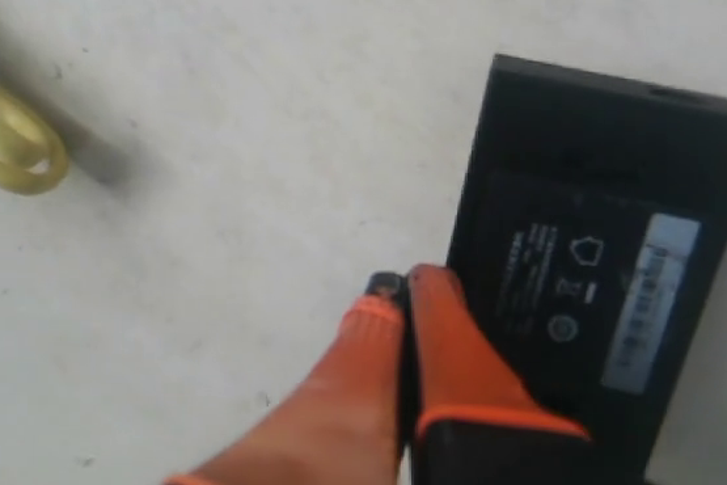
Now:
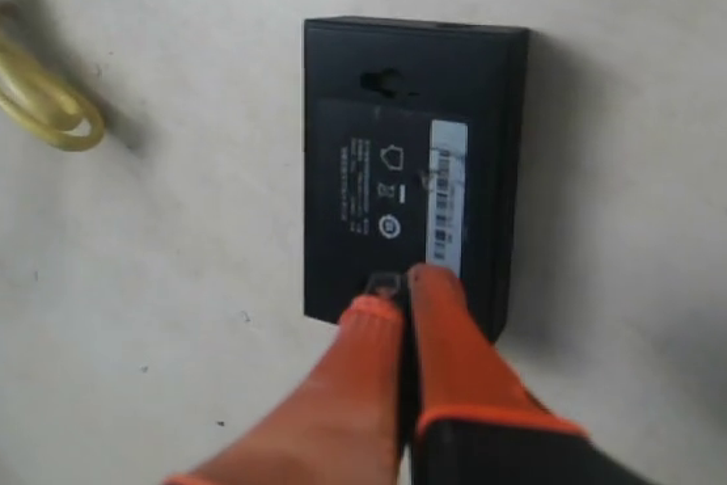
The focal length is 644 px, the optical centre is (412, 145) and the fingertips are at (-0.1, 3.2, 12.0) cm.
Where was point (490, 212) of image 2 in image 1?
[696, 317]
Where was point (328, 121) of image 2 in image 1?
[500, 198]
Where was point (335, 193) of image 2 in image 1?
[494, 285]
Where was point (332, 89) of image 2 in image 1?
[515, 162]
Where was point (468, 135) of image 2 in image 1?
[697, 235]
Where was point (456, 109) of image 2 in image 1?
[687, 204]
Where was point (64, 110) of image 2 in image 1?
[27, 139]
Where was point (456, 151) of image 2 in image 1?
[677, 251]
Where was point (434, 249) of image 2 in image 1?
[618, 356]
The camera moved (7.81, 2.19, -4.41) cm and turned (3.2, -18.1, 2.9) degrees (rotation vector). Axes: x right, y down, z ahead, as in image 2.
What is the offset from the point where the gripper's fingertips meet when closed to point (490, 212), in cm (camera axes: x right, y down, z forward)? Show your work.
Same point in image 1: (696, 317)
Lens distortion: small
With the camera's turn undone = (696, 317) rotated by (-3.2, 18.1, -2.9) degrees = (1012, 378)
Parallax in x = 1012 − 490 = 522 px
Pixels from centre = 1012 − 412 = 600 px
Depth = (focal length × move right − pixels from centre × move ahead) ÷ parallax = (644 × 7.81 − 600 × (-4.41)) ÷ 522 = (5029.64 − (-2646)) ÷ 522 = 7675.64 ÷ 522 = 14.7 cm
Right of the camera = (x − centre x) × depth ÷ focal length = (490 − 412) × 14.7 ÷ 644 = 1.8 cm
Down from the camera = (y − centre y) × depth ÷ focal length = (212 − 145) × 14.7 ÷ 644 = 1.5 cm
Offset = (right, down, depth) − fingertips = (1.8, 1.5, 14.7) − (-0.1, 3.2, 12.0) = (1.9, -1.7, 2.7) cm
Between the fingers? no
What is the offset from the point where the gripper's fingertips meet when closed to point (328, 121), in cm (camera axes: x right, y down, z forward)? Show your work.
Same point in image 1: (500, 198)
Lens distortion: small
With the camera's turn undone = (500, 198) rotated by (-3.2, 18.1, -2.9) degrees = (730, 231)
Parallax in x = 730 − 328 = 402 px
Pixels from centre = 730 − 412 = 318 px
Depth = (focal length × move right − pixels from centre × move ahead) ÷ parallax = (644 × 7.81 − 318 × (-4.41)) ÷ 402 = (5029.64 − (-1402.38)) ÷ 402 = 6432.02 ÷ 402 = 16.0 cm
Right of the camera = (x − centre x) × depth ÷ focal length = (328 − 412) × 16.0 ÷ 644 = -2.1 cm
Down from the camera = (y − centre y) × depth ÷ focal length = (121 − 145) × 16.0 ÷ 644 = -0.6 cm
Offset = (right, down, depth) − fingertips = (-2.1, -0.6, 16.0) − (-0.1, 3.2, 12.0) = (-2.0, -3.8, 4.0) cm
Between the fingers? no
